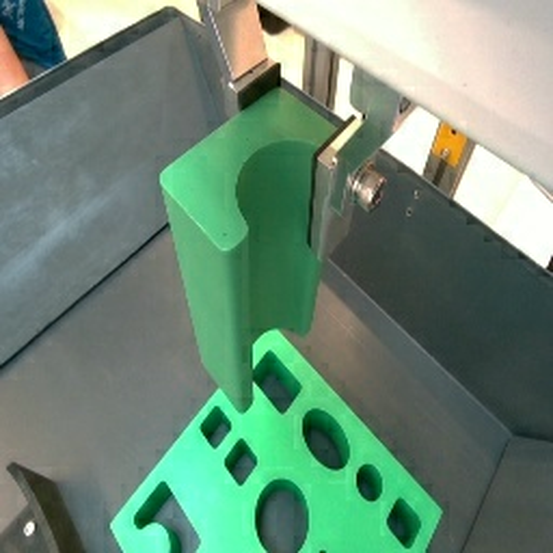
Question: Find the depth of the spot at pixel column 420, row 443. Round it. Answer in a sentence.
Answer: The depth is 40 centimetres.

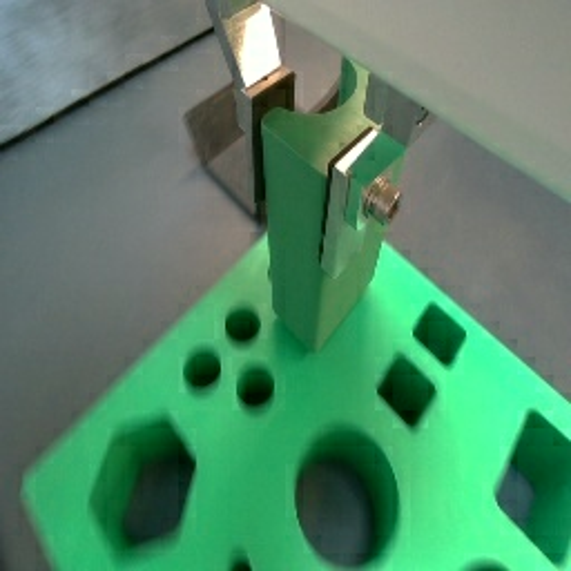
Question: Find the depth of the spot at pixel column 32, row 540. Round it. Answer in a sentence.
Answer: The depth is 20 centimetres.

